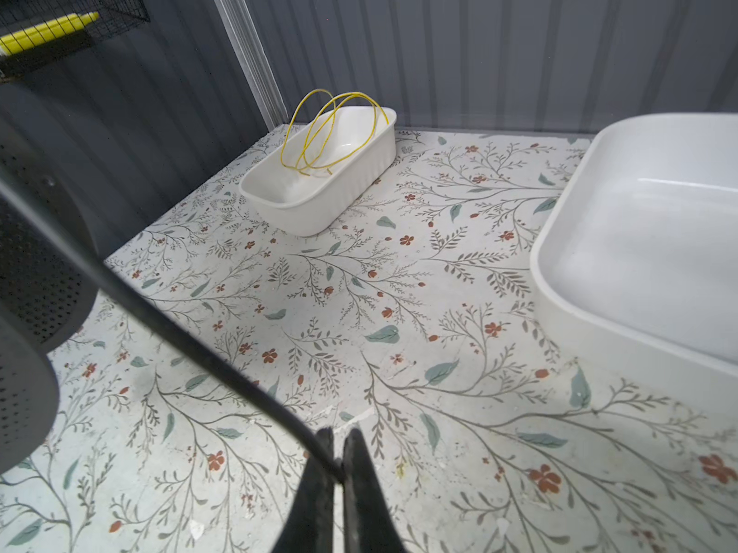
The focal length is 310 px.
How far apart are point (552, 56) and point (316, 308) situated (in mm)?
432

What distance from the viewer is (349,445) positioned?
8.5 centimetres

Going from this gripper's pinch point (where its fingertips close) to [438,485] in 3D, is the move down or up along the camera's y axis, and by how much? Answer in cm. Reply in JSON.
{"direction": "down", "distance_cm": 8.5}

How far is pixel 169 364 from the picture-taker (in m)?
0.34

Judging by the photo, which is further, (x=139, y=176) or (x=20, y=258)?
(x=139, y=176)

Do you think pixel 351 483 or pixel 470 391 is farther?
pixel 470 391

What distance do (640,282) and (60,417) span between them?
596mm

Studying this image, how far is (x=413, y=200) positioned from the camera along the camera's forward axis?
1.404 ft

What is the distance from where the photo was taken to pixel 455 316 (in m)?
0.30

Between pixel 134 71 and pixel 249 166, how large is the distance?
0.25m

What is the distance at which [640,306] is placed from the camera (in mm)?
268

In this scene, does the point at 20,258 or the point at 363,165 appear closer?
the point at 20,258

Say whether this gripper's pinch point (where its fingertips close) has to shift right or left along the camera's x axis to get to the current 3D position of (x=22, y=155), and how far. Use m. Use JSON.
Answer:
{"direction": "left", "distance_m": 0.123}

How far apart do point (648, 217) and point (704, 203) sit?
4.3cm

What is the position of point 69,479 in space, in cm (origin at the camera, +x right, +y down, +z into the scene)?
(-29.0, 18.4, 27.7)

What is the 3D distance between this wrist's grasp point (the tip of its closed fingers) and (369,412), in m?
0.18

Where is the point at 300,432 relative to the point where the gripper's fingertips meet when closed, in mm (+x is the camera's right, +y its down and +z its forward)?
(-9, -9, -12)

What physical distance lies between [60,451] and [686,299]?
0.59 m

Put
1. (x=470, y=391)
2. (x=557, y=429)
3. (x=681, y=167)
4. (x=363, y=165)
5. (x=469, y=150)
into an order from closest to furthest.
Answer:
1. (x=557, y=429)
2. (x=470, y=391)
3. (x=681, y=167)
4. (x=363, y=165)
5. (x=469, y=150)

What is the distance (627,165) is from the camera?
1.101 ft

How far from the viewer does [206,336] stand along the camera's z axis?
0.35 meters

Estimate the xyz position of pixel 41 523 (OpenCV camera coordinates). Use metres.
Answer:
(-0.295, 0.209, 0.256)

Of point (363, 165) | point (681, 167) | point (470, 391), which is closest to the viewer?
point (470, 391)

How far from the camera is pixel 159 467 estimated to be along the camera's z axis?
0.27 metres

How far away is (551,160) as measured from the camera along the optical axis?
41.1 cm

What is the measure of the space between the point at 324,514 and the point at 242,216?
20.25 inches

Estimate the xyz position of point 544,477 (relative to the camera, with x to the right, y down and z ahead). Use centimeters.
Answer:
(11.0, 12.0, 21.3)
